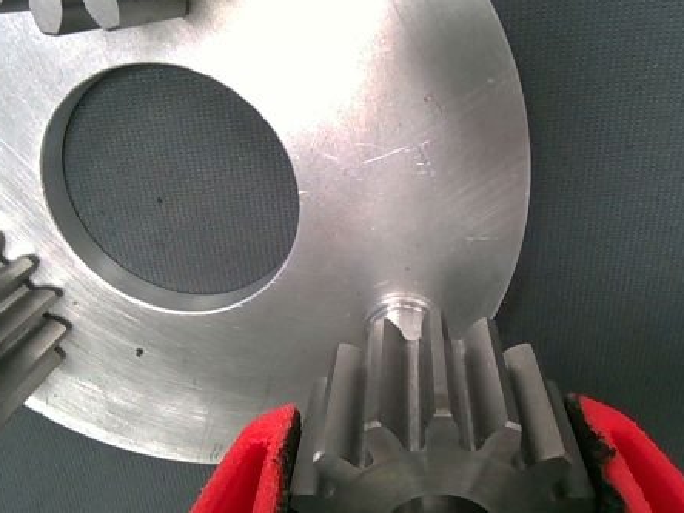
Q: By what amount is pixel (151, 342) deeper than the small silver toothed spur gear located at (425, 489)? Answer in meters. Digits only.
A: 0.057
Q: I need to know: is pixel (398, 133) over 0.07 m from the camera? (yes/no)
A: yes
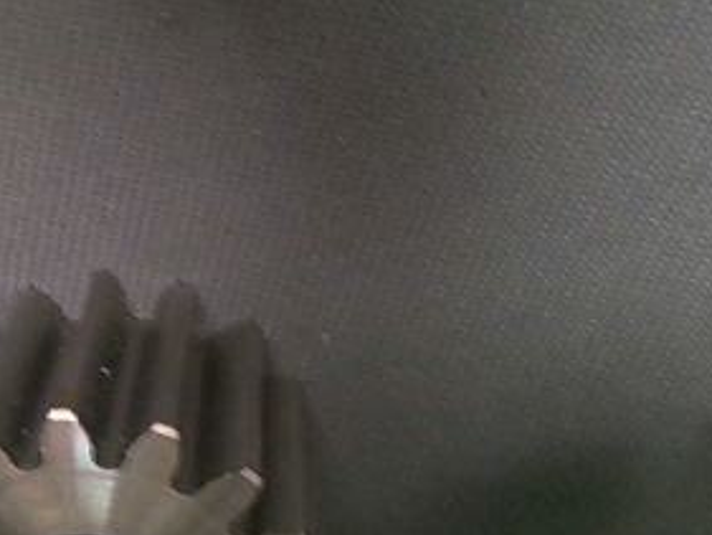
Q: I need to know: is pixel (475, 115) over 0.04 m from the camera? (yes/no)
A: yes
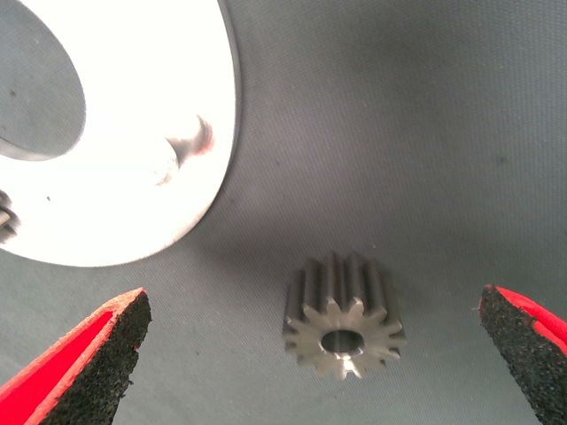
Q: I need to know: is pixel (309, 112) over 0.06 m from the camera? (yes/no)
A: yes
